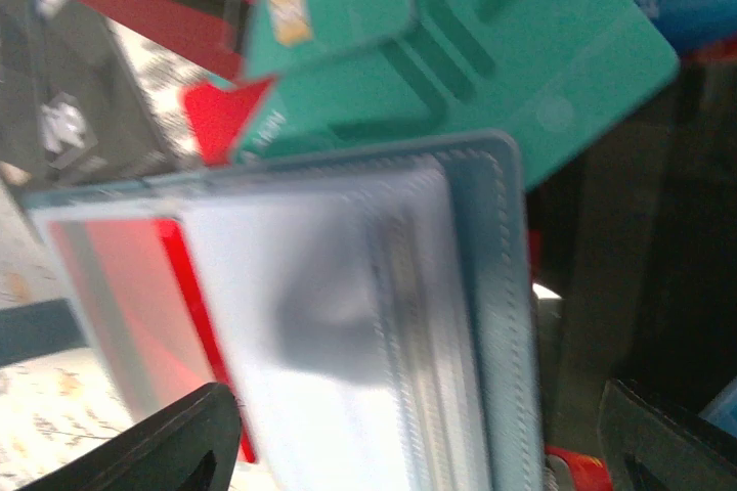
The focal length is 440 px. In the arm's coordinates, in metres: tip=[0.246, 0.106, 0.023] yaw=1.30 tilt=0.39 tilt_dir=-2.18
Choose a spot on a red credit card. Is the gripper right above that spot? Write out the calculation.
Red credit card: pixel (218, 107)
Spot straight below the gripper: (423, 405)
Offset right in the picture ≈ -0.057 m
Offset up in the picture ≈ 0.063 m
Picture right, in the arm's axes = (cos(yaw), sin(yaw)) = (cos(1.30), sin(1.30)) = (0.267, 0.964)
Picture up, in the arm's axes = (-sin(yaw), cos(yaw)) = (-0.964, 0.267)
Move = offset right × picture right + offset up × picture up = -0.057 × (0.267, 0.964) + 0.063 × (-0.964, 0.267) = (-0.076, -0.038) m
New position = tip + move = (0.246, 0.106) + (-0.076, -0.038) = (0.170, 0.068) m
Length of the move = √((-0.076)² + (-0.038)²) = 0.085 m
Lined up (within 0.02 m)? 0.085 ≥ 0.02, so no
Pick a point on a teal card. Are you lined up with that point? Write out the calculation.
Teal card: pixel (537, 69)
Spot straight below the gripper: (423, 405)
Offset right in the picture ≈ 0.019 m
Offset up in the picture ≈ 0.067 m
Picture right, in the arm's axes = (cos(yaw), sin(yaw)) = (cos(1.30), sin(1.30)) = (0.267, 0.964)
Picture up, in the arm's axes = (-sin(yaw), cos(yaw)) = (-0.964, 0.267)
Move = offset right × picture right + offset up × picture up = 0.019 × (0.267, 0.964) + 0.067 × (-0.964, 0.267) = (-0.060, 0.036) m
New position = tip + move = (0.246, 0.106) + (-0.060, 0.036) = (0.186, 0.142) m
Length of the move = √((-0.060)² + 0.036²) = 0.070 m
Lined up (within 0.02 m)? 0.070 ≥ 0.02, so no
